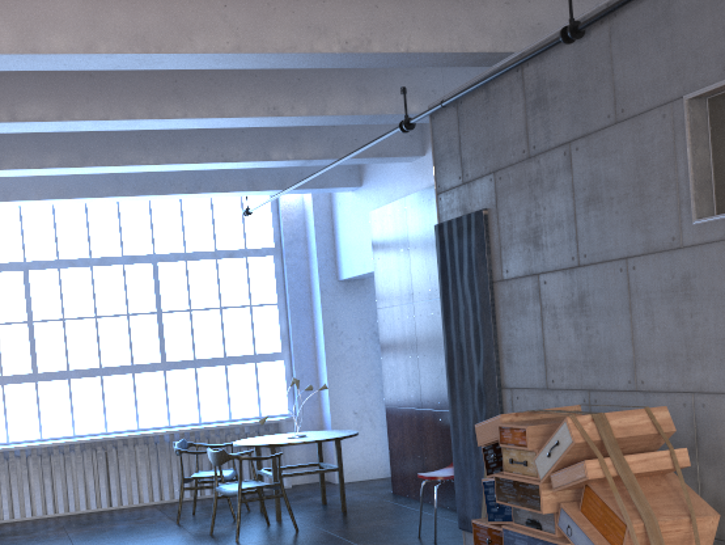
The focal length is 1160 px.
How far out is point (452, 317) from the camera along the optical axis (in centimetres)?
822

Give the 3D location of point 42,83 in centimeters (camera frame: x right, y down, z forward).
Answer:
(-228, -134, 840)

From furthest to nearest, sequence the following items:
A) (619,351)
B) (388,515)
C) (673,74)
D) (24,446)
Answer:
(24,446)
(388,515)
(619,351)
(673,74)

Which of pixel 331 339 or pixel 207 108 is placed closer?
pixel 207 108

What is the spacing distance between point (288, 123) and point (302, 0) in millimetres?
2169

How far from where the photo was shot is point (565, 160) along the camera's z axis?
6.63m

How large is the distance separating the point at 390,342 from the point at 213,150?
3.09 meters

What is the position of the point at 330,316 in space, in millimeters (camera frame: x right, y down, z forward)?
(-397, 545, 14312)

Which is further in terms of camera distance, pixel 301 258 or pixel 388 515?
pixel 301 258

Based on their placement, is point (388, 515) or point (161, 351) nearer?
point (388, 515)

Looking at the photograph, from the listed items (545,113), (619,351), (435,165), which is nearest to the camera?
(619,351)

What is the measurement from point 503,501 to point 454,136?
122 inches

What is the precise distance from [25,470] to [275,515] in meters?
3.28

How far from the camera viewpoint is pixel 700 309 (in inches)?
215

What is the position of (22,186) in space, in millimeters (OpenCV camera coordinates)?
(-3523, -880, 12124)

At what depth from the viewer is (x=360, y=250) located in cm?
1347

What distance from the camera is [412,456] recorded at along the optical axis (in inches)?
478

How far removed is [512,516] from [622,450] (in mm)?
911

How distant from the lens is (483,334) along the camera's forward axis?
304 inches

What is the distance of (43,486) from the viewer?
13.3 metres

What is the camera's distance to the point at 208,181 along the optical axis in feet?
41.8

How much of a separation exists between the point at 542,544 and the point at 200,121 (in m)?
4.63

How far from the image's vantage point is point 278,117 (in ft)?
29.4
